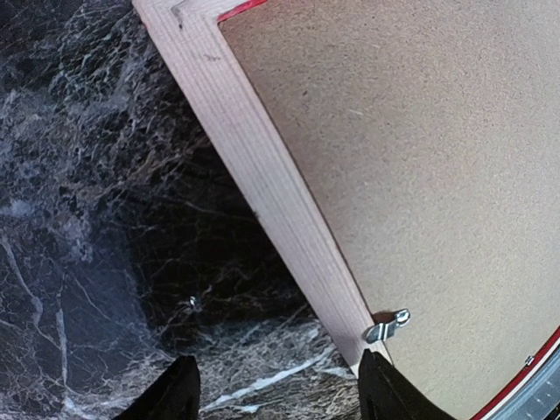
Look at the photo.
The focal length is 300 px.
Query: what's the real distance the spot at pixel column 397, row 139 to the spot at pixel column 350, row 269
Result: 0.048 m
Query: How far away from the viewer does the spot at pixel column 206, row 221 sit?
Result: 0.093 m
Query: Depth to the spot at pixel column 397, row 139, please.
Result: 0.095 m
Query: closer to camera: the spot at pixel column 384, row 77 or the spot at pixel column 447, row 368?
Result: the spot at pixel column 384, row 77
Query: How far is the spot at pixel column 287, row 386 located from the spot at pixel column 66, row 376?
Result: 0.101 m
